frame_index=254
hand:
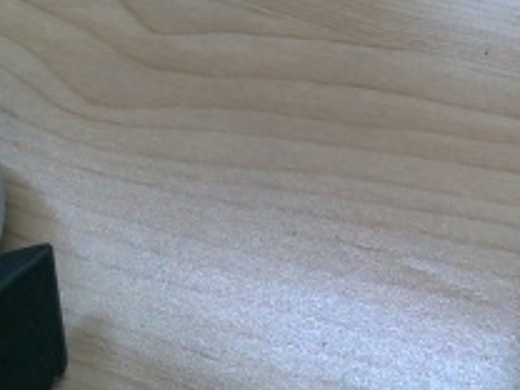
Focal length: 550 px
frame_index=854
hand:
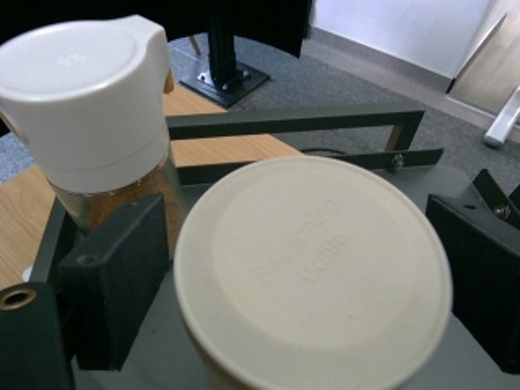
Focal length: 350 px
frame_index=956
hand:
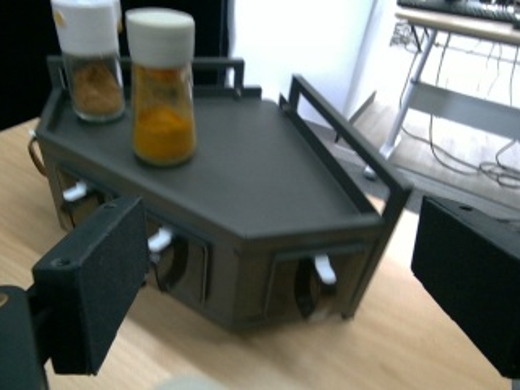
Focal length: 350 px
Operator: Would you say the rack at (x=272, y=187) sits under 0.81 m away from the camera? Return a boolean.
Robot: true
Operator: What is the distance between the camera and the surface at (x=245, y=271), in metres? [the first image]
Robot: 0.124 m
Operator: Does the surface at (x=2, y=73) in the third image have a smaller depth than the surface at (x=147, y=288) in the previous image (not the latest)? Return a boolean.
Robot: false
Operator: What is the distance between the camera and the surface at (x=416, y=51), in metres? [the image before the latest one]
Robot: 1.675 m
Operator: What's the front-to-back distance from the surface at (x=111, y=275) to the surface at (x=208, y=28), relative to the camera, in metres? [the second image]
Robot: 1.399 m
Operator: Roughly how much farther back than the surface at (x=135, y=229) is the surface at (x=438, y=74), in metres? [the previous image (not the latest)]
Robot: 1.583 m
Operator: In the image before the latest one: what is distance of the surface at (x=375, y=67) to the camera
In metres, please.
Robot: 1.811 m
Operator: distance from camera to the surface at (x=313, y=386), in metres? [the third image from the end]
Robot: 0.110 m
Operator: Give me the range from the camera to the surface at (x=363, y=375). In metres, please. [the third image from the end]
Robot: 0.111 m
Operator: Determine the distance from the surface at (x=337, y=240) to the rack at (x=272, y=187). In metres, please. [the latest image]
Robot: 0.110 m
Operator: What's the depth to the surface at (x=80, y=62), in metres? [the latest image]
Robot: 0.371 m
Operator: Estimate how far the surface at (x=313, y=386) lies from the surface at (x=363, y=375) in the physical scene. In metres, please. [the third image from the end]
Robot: 0.011 m
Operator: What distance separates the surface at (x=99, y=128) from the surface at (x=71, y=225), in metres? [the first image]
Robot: 0.028 m
